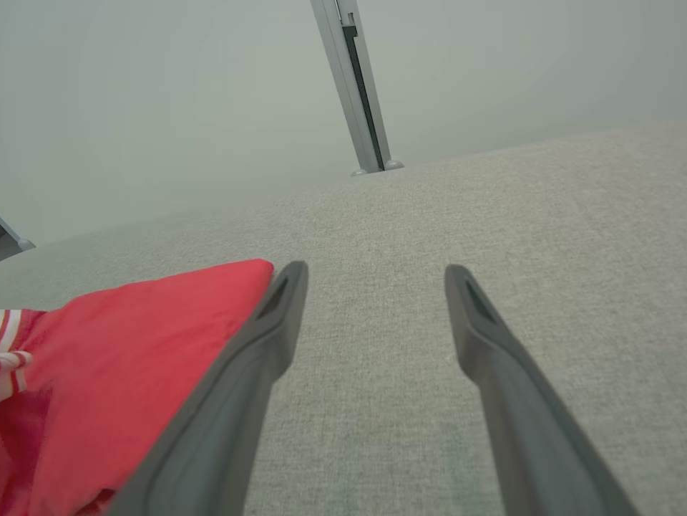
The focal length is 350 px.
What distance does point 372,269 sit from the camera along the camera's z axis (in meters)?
0.244

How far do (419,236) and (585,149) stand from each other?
0.196 meters

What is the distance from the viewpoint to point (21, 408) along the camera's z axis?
8.10 inches

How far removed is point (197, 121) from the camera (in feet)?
2.238

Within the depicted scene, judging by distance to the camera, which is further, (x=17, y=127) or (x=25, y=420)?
(x=17, y=127)

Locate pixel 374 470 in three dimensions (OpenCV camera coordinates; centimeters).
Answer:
(1.3, 9.1, 14.8)

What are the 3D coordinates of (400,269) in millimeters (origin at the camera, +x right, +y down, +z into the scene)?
(38, 7, 235)

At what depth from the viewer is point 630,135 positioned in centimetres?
30.4

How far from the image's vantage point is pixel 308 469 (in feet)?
0.517

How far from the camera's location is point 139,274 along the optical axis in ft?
1.134

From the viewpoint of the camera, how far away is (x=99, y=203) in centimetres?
85.8

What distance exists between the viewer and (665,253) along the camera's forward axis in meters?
0.182

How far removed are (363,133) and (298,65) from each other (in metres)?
0.156

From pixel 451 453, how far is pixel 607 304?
0.369 feet

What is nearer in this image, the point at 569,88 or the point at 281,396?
the point at 281,396

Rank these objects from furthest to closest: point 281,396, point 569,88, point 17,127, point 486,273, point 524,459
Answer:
point 17,127 → point 569,88 → point 486,273 → point 281,396 → point 524,459

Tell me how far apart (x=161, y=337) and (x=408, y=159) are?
565 millimetres

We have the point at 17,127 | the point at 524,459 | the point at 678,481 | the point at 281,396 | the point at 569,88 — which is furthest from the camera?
the point at 17,127

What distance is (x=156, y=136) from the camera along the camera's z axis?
2.355 feet

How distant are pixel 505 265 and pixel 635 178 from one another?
0.145m

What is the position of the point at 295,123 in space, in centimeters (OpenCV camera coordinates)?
(-8.9, -24.9, 65.1)

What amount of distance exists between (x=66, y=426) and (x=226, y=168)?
2.038 feet

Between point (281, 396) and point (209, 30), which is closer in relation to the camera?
point (281, 396)
